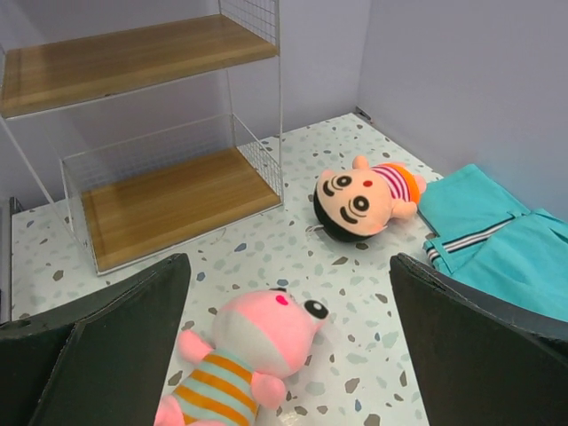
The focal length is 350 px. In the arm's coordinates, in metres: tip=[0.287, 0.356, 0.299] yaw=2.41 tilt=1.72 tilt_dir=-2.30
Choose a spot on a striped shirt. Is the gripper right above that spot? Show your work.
Striped shirt: at (216, 392)
Where the gripper would land: below the picture
Offset right in the picture ≈ -0.066 m
Offset up in the picture ≈ 0.030 m
Picture right, in the arm's axes = (cos(yaw), sin(yaw)) = (cos(2.41), sin(2.41)) = (-0.744, 0.668)
Picture up, in the arm's axes = (-sin(yaw), cos(yaw)) = (-0.668, -0.744)
Move = offset right * picture right + offset up * picture up = -0.066 * (-0.744, 0.668) + 0.030 * (-0.668, -0.744) = (0.029, -0.066) m
Target = tip + move = (0.287, 0.356) + (0.029, -0.066) = (0.316, 0.290) m
Distance to move = sqrt(0.029^2 + (-0.066)^2) = 0.072 m
Lined up (within 0.02 m)? 0.072 >= 0.02, so no
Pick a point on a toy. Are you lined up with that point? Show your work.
Toy: at (356, 201)
Where the gripper would land: below the picture
Offset right in the picture ≈ 0.089 m
Offset up in the picture ≈ 0.272 m
Picture right, in the arm's axes = (cos(yaw), sin(yaw)) = (cos(2.41), sin(2.41)) = (-0.744, 0.668)
Picture up, in the arm's axes = (-sin(yaw), cos(yaw)) = (-0.668, -0.744)
Move = offset right * picture right + offset up * picture up = 0.089 * (-0.744, 0.668) + 0.272 * (-0.668, -0.744) = (-0.248, -0.143) m
Target = tip + move = (0.287, 0.356) + (-0.248, -0.143) = (0.039, 0.213) m
Distance to move = sqrt((-0.248)^2 + (-0.143)^2) = 0.286 m
Lined up (within 0.02 m)? 0.286 >= 0.02, so no
